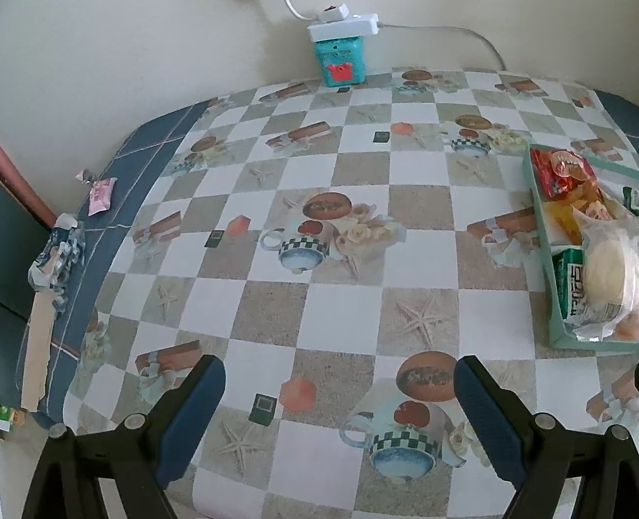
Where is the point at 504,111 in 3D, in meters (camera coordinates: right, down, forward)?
(0.269, -0.224, 0.350)

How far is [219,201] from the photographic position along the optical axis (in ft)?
1.224

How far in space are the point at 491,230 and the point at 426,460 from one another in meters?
0.212

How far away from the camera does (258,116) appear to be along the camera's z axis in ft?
1.565

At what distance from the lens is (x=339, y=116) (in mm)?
414

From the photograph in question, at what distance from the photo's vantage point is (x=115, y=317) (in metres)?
0.317

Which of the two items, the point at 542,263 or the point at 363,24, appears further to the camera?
the point at 363,24

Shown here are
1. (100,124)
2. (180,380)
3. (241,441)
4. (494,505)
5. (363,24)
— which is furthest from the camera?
(100,124)

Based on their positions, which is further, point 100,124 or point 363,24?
point 100,124

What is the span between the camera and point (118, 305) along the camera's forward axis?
32.6 centimetres

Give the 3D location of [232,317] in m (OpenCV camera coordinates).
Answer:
(-0.083, 0.054, 0.275)

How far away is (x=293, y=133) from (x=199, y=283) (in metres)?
0.253

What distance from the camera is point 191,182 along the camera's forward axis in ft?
1.368

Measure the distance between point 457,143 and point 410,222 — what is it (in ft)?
0.470

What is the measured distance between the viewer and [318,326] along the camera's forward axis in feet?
0.821

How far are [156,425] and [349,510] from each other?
0.176 metres

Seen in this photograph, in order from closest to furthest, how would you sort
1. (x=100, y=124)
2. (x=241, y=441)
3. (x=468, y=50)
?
(x=241, y=441) → (x=468, y=50) → (x=100, y=124)

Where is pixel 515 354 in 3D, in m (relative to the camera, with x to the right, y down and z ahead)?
(0.152, 0.073, 0.193)

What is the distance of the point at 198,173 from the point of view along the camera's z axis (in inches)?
16.74

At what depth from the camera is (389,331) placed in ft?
0.763

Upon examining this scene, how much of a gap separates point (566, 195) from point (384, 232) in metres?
0.199

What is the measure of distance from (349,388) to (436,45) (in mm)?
567

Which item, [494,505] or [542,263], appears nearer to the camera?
[494,505]
